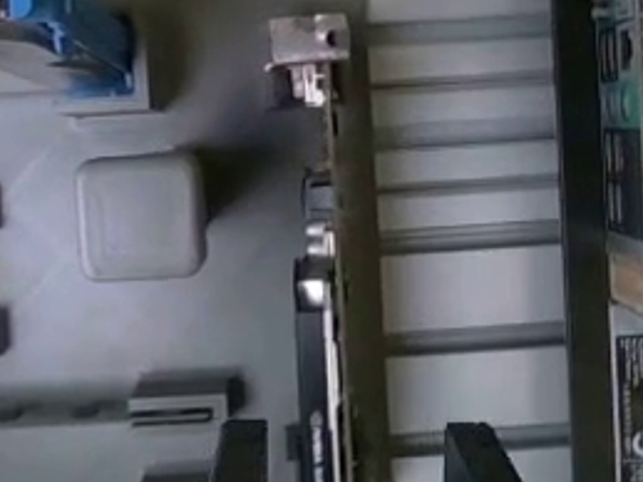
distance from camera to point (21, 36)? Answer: 9.0 inches
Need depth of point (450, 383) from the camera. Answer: 15.2 inches
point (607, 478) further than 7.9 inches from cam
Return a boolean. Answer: true
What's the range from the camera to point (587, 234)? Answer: 14.2 inches
